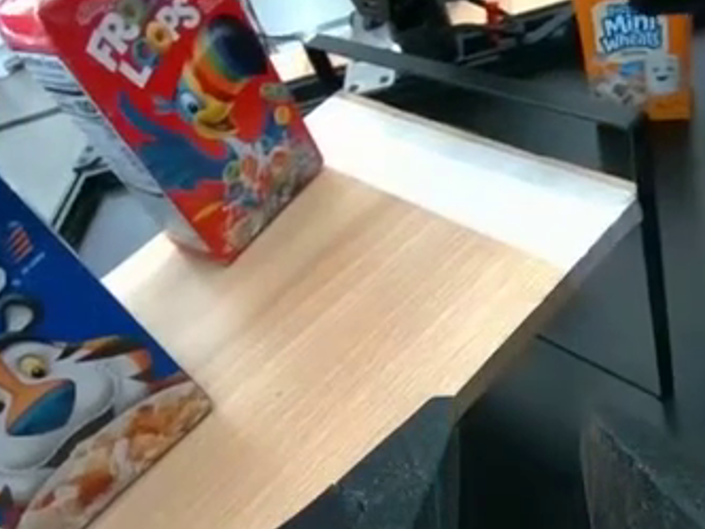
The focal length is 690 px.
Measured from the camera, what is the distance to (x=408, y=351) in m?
0.240

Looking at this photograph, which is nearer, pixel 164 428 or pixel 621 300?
pixel 164 428

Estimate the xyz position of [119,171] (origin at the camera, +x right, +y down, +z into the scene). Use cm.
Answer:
(-9.2, -3.7, 29.9)

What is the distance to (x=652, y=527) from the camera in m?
0.070

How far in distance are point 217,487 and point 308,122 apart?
206 millimetres

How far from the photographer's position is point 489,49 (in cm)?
61.1

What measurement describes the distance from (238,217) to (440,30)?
378 millimetres

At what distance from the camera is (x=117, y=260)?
62.8 centimetres

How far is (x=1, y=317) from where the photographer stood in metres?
0.203

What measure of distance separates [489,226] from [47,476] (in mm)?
174

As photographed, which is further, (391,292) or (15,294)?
(391,292)

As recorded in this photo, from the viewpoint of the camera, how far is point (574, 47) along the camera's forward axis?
0.592 m

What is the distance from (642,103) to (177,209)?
0.356m

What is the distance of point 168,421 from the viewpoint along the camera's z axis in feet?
0.812

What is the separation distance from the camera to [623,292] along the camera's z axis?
15.74 inches

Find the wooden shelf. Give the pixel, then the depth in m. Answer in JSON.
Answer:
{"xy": [410, 279], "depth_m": 0.265}

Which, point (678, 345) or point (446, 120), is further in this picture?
point (446, 120)

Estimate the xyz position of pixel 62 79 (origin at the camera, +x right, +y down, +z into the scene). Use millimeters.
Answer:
(-100, -64, 262)
